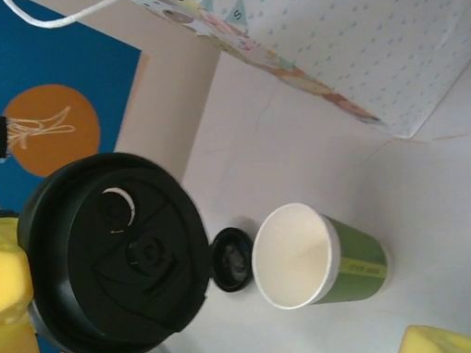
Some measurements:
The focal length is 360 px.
Operator: If the lidless green cup tows the black lid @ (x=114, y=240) behind it, which way is the pair heading in the image, right or left?
Robot: right
Operator: Which way do you tap the lidless green cup, right or left in this view, to open the gap between it and the black lid?
Robot: right
Operator: If this scene were split into depth-ordered layers for compositing, would the layer for the black lid sit below the layer for the lidless green cup?
Robot: no
Operator: If a photographer sorted just the lidless green cup and the black lid into near and far layers, would the black lid go in the foreground or the background?
Robot: the foreground
